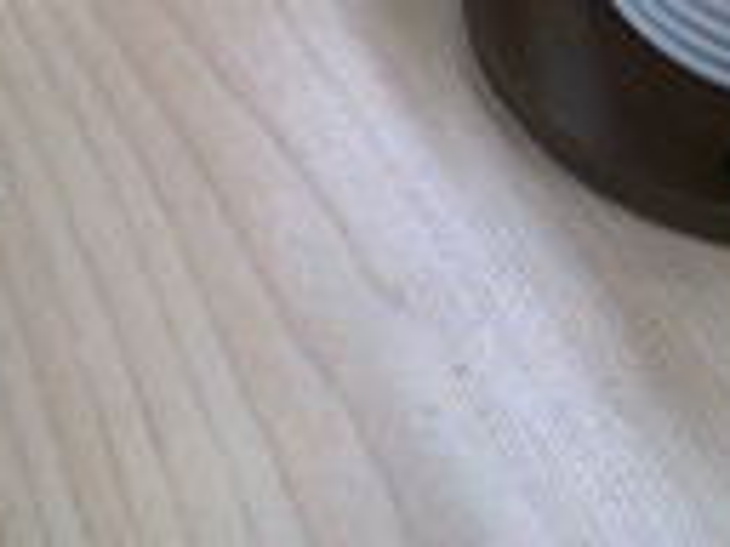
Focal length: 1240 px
**Estimate the distance from the camera to point column 493, row 299.
Options: 19.8 centimetres | 38.5 centimetres | 10.2 centimetres**
19.8 centimetres

**Please determine how far apart point column 242, row 361 and point column 436, row 25 are.
Options: 7.2 centimetres | 3.3 centimetres | 4.8 centimetres**
7.2 centimetres

**More than 36 centimetres between the camera and point column 601, row 378?
Options: Yes | No**
No

**What is the depth separation between point column 413, row 509 and point column 436, row 25, the farther of the two?
Options: 3.8 centimetres | 2.2 centimetres | 6.7 centimetres | 1.2 centimetres**
3.8 centimetres

**What is the depth value of point column 242, row 361?
Options: 19.5 centimetres | 10.5 centimetres**
19.5 centimetres

